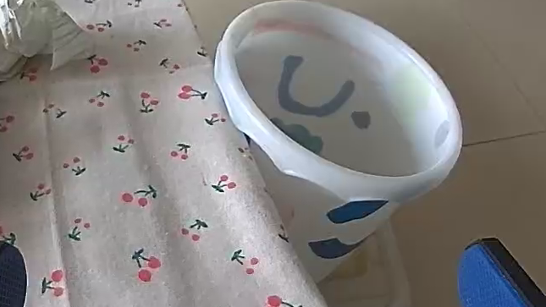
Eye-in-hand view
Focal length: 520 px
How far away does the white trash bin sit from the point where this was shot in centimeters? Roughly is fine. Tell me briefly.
About 48 cm from the camera.
